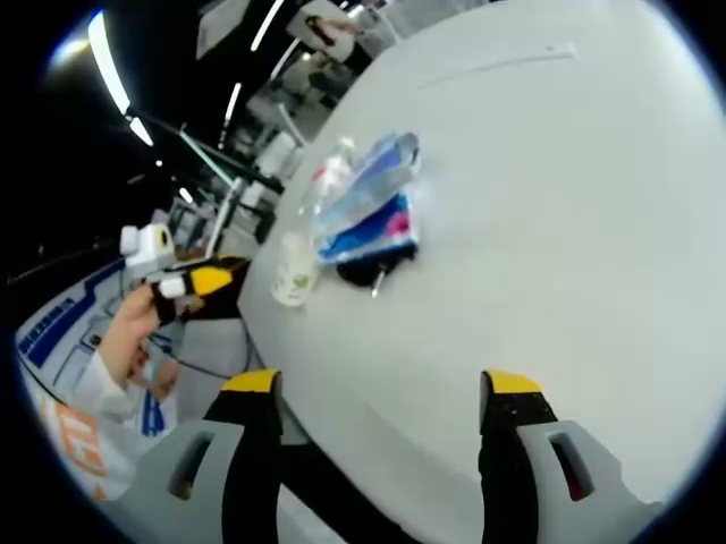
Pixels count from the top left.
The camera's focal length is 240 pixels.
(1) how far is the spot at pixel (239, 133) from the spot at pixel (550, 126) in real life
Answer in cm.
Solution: ~484.4 cm.
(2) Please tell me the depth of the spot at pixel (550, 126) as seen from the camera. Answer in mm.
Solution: ~154 mm.
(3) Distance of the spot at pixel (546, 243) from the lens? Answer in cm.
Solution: ~13.9 cm.
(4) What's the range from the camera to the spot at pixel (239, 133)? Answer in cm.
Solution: ~345.5 cm.
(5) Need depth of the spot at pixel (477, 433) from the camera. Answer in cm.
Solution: ~12.2 cm.
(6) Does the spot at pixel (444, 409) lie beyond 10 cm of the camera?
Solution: Yep.
